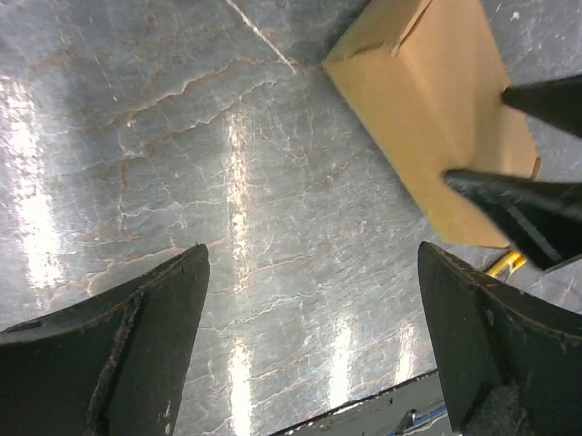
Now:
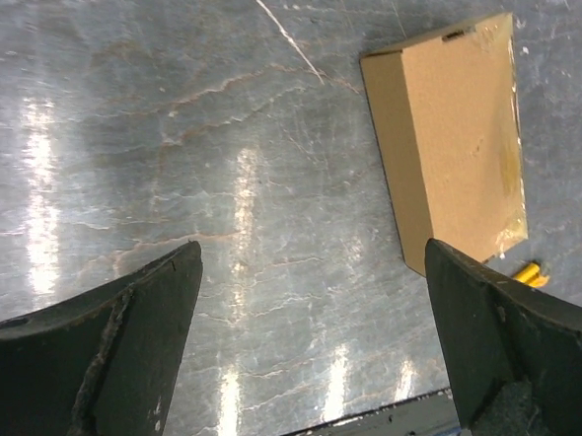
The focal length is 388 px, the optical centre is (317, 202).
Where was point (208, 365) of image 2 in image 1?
[200, 374]
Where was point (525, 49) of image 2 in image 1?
[515, 14]
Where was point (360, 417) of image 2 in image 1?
[360, 403]
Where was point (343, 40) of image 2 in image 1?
[315, 23]
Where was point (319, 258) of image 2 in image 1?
[306, 257]
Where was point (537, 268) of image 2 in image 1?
hidden
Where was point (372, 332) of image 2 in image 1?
[367, 323]
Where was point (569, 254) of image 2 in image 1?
hidden
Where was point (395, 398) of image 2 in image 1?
[394, 381]
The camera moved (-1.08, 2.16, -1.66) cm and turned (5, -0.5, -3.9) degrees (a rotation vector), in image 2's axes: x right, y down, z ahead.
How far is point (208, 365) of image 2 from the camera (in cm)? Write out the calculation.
Same point in image 1: (200, 374)
Lens distortion: small
Corrected for the turn = (200, 374) rotated by (-5, 0.5, 3.9) degrees = (186, 407)
Parallax in y = 407 - 365 = 42 px
Pixels from centre = 407 - 202 = 205 px
Depth = (focal length * move down - pixels from centre * move ahead) / parallax = (388 * 2.16 - 205 * (-1.66)) / 42 = (838.08 - (-340.3)) / 42 = 1178.38 / 42 = 28.1 cm
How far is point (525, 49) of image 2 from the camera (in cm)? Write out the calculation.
Same point in image 1: (515, 14)
Lens distortion: small
Corrected for the turn = (515, 14) rotated by (-5, 0.5, 3.9) degrees = (523, 67)
Parallax in y = 67 - 49 = 18 px
Pixels from centre = 67 - 202 = -135 px
Depth = (focal length * move down - pixels from centre * move ahead) / parallax = (388 * 2.16 - (-135) * (-1.66)) / 18 = (838.08 - 224.1) / 18 = 613.98 / 18 = 34.1 cm
